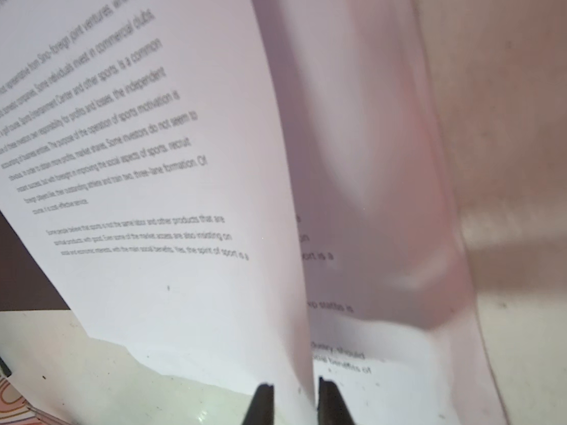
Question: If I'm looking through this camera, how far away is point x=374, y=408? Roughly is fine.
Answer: approx. 5 inches

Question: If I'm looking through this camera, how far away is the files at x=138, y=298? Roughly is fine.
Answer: approx. 7 inches

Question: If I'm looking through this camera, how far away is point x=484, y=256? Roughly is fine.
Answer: approx. 3 inches

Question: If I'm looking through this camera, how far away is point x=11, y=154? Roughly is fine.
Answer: approx. 6 inches

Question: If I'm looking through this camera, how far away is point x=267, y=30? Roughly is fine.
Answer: approx. 3 inches

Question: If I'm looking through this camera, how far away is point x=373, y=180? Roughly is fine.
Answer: approx. 3 inches

